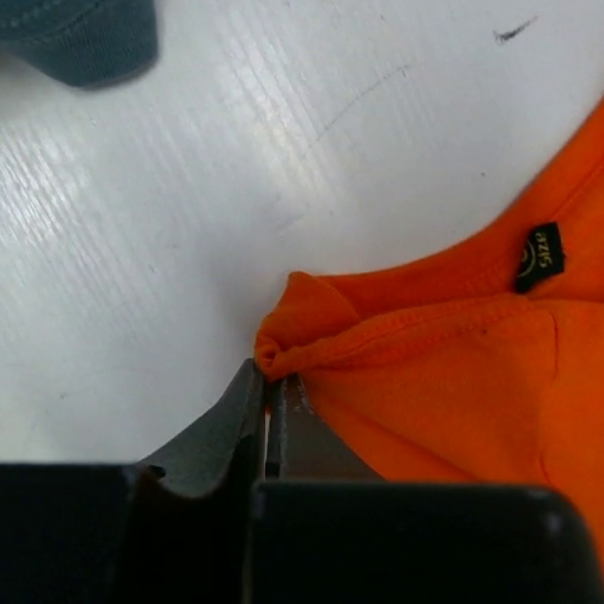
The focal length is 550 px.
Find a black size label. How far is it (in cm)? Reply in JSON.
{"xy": [542, 263], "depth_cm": 17.0}
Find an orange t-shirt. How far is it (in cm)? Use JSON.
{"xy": [592, 385], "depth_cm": 18.3}
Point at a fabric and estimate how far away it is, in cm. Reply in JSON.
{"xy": [82, 27], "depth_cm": 12.7}
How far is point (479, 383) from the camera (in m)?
0.17
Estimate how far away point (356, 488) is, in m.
0.03
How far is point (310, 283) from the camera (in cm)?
16.7
